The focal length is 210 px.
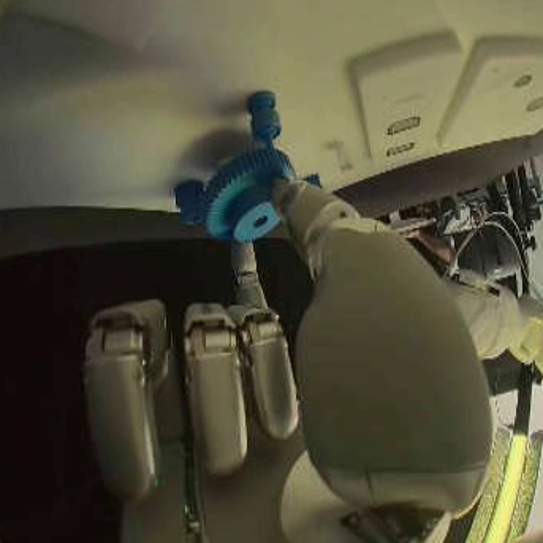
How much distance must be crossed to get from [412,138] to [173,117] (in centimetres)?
15.6

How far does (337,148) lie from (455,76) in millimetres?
88

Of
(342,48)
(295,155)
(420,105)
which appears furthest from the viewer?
(295,155)

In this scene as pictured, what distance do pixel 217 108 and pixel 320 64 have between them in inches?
1.86

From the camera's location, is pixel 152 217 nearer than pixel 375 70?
No

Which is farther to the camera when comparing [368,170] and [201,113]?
[368,170]

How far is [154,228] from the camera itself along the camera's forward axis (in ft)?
0.685

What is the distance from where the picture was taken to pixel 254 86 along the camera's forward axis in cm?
7.9

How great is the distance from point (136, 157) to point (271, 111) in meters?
0.072

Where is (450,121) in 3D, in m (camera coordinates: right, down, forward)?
(0.120, -0.087, 0.100)

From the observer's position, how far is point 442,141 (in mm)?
132

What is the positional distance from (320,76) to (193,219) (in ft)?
0.356

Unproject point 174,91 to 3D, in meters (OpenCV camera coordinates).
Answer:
(-0.040, -0.056, 0.069)

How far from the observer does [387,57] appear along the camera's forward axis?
6.4 cm

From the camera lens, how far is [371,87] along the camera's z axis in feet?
0.252

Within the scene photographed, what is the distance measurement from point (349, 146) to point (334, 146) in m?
0.013

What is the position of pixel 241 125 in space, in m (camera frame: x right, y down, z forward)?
(-0.017, -0.060, 0.102)

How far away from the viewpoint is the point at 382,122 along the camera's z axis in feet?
0.343

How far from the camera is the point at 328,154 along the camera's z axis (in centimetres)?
15.3

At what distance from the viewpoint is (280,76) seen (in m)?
0.077

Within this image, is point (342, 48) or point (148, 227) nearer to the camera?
point (342, 48)

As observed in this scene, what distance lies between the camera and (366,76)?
0.071m

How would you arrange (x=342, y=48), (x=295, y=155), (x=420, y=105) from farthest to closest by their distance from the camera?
1. (x=295, y=155)
2. (x=420, y=105)
3. (x=342, y=48)
